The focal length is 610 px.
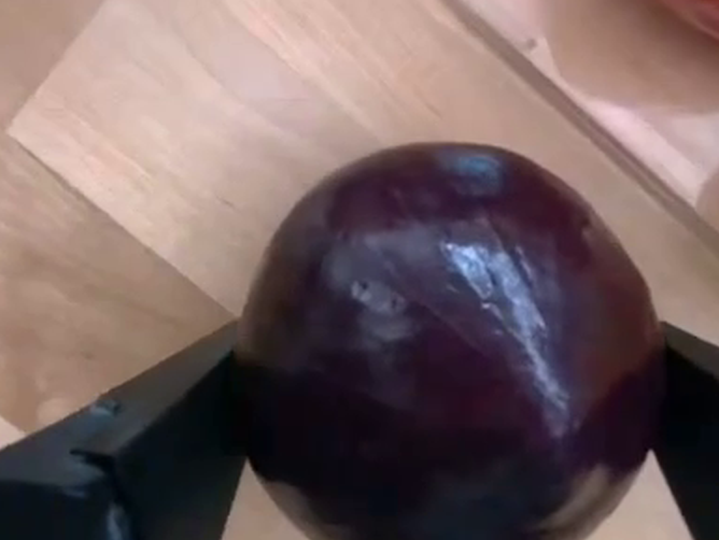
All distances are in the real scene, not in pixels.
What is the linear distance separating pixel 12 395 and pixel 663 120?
14.7 centimetres

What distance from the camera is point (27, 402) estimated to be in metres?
0.132

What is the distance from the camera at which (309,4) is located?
0.398 feet

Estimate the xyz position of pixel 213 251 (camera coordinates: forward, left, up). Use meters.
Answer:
(0.127, 0.030, 0.004)

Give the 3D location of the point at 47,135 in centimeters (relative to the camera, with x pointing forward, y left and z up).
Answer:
(12.6, 6.3, 2.7)

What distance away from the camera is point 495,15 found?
0.394ft

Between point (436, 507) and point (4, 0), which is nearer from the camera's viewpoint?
point (436, 507)

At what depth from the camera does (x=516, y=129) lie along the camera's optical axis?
123 mm

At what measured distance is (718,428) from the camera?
0.078m

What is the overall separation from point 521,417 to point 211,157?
83 mm

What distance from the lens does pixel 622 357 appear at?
0.078 m

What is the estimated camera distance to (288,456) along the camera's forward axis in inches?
3.27

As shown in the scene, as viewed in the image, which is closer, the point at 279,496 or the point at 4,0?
the point at 279,496

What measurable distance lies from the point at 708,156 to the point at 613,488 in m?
0.078

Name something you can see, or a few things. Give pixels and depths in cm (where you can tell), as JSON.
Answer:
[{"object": "clear bin", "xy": [585, 68]}, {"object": "purple onion", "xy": [449, 357], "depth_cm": 7.4}]

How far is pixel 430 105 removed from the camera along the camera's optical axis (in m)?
0.123
